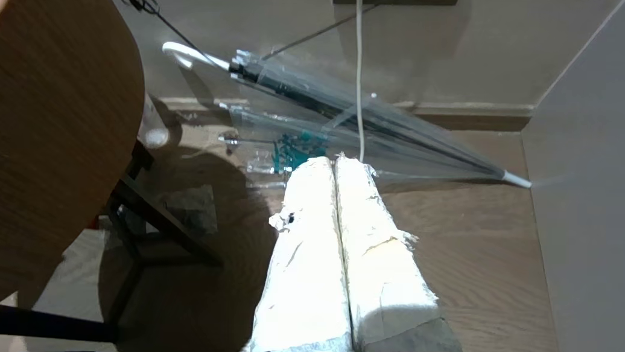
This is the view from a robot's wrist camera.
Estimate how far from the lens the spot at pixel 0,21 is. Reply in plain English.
The spot at pixel 0,21 sits about 196 mm away.

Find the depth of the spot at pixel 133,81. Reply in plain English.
I'd estimate 334 mm.

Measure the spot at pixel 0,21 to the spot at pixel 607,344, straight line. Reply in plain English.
The distance is about 729 mm.

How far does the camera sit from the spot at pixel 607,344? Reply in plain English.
Looks like 531 mm.

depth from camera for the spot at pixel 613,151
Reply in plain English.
That's 545 mm.

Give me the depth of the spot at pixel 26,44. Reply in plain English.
Roughly 213 mm from the viewpoint.

